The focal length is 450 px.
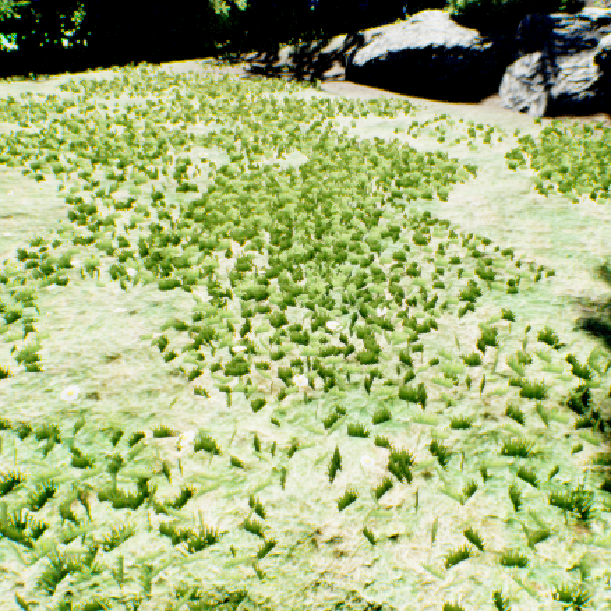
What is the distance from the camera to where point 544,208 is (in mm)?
4022

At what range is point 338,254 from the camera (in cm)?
339

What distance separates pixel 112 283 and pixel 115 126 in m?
4.93

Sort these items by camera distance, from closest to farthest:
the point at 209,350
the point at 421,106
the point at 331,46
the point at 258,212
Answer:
the point at 209,350 → the point at 258,212 → the point at 421,106 → the point at 331,46

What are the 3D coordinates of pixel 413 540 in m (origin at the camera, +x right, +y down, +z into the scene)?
(0.41, 0.87, 1.63)

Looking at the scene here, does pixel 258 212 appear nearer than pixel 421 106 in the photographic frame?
Yes

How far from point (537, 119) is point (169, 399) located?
7024 millimetres

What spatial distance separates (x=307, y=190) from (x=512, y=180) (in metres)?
2.26

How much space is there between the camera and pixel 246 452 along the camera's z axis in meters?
2.01

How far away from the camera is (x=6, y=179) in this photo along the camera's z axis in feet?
16.8

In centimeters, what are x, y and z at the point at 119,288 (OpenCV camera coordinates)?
(-126, -12, 323)

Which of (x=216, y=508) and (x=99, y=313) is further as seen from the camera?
(x=99, y=313)

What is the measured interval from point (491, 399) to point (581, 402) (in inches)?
16.0

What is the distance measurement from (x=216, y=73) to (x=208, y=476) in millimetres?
12088

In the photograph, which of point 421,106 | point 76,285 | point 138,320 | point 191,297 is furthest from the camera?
point 421,106

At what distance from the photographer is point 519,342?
8.17 feet

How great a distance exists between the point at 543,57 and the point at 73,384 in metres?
8.57

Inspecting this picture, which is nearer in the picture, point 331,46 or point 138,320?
point 138,320

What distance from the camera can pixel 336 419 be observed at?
2.10 m

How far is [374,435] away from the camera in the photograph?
1971mm

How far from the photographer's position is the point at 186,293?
312 cm

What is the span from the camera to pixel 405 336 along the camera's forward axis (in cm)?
252

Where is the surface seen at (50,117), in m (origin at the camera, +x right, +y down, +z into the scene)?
(-4.11, -3.07, 7.74)
